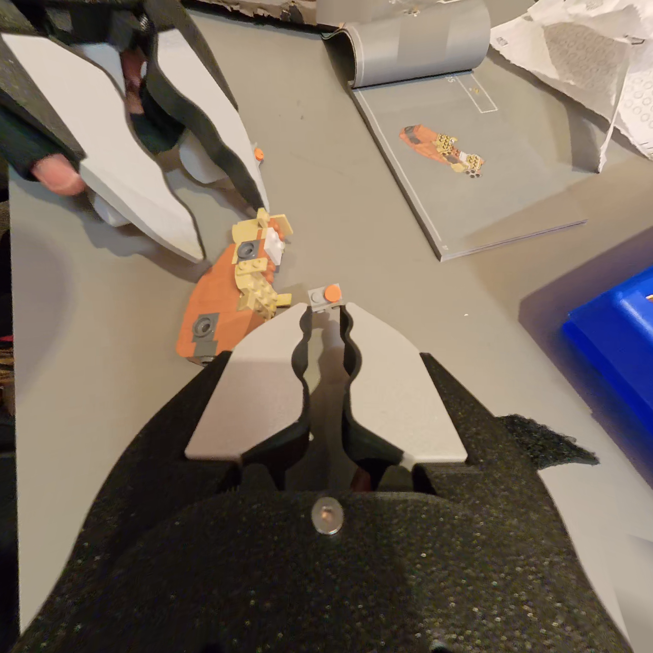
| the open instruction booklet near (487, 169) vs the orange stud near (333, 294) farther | open instruction booklet |
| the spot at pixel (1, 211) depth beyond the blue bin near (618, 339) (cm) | 19 |
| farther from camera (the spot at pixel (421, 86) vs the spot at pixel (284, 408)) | spot at pixel (421, 86) |
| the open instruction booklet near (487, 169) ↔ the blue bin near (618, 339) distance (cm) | 16 |
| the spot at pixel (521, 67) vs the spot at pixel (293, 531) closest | spot at pixel (293, 531) |
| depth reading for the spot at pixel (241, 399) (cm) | 8 |
